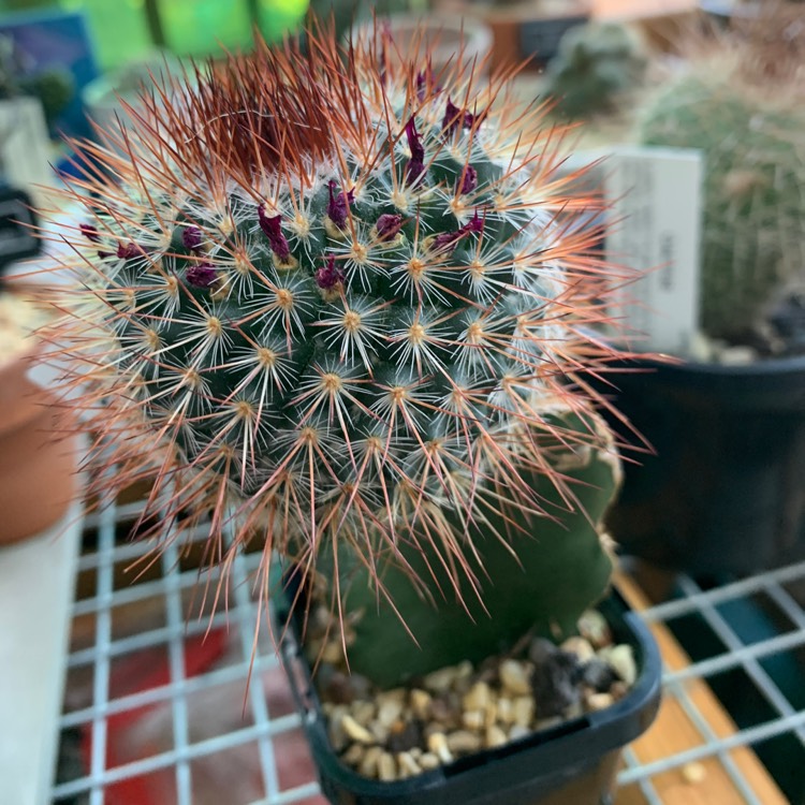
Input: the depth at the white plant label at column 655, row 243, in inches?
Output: 11.7 inches
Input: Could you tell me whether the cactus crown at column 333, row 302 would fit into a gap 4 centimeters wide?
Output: nope
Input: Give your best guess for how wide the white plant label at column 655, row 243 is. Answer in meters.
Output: 0.022 meters
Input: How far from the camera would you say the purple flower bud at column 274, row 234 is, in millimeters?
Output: 190 millimeters
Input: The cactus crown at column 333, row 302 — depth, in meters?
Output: 0.194 meters
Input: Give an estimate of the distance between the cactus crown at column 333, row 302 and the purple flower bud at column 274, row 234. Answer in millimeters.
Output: 14 millimeters
